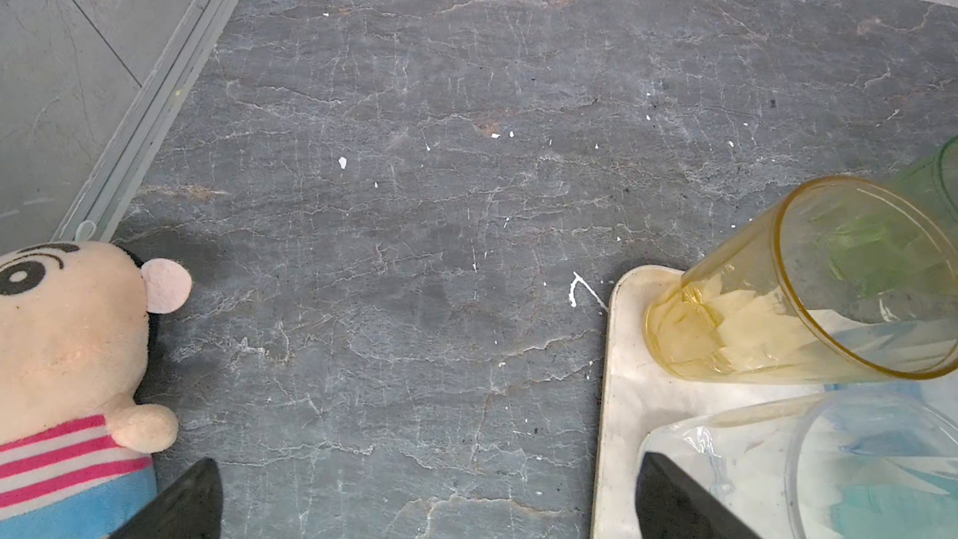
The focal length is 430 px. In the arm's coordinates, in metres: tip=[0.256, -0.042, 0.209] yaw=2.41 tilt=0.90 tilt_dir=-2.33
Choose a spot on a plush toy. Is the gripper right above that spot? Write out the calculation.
Plush toy: pixel (11, 368)
Where the gripper would land: (418, 466)
Offset right in the picture ≈ -0.197 m
Offset up in the picture ≈ 0.041 m
Picture right, in the arm's axes = (cos(yaw), sin(yaw)) = (cos(2.41), sin(2.41)) = (-0.744, 0.668)
Picture up, in the arm's axes = (-sin(yaw), cos(yaw)) = (-0.668, -0.744)
Move = offset right × picture right + offset up × picture up = -0.197 × (-0.744, 0.668) + 0.041 × (-0.668, -0.744) = (0.119, -0.162) m
New position = tip + move = (0.256, -0.042) + (0.119, -0.162) = (0.375, -0.204) m
Distance to move = √(0.119² + (-0.162)²) = 0.201 m
Lined up (within 0.02 m)? 0.201 ≥ 0.02, so no
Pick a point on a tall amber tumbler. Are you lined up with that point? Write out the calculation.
Tall amber tumbler: pixel (776, 315)
Where the gripper would land: (418, 466)
Offset right in the picture ≈ 0.150 m
Offset up in the picture ≈ 0.057 m
Picture right, in the arm's axes = (cos(yaw), sin(yaw)) = (cos(2.41), sin(2.41)) = (-0.744, 0.668)
Picture up, in the arm's axes = (-sin(yaw), cos(yaw)) = (-0.668, -0.744)
Move = offset right × picture right + offset up × picture up = 0.150 × (-0.744, 0.668) + 0.057 × (-0.668, -0.744) = (-0.150, 0.058) m
New position = tip + move = (0.256, -0.042) + (-0.150, 0.058) = (0.106, 0.016) m
Distance to move = √((-0.150)² + 0.058²) = 0.161 m
Lined up (within 0.02 m)? 0.161 ≥ 0.02, so no
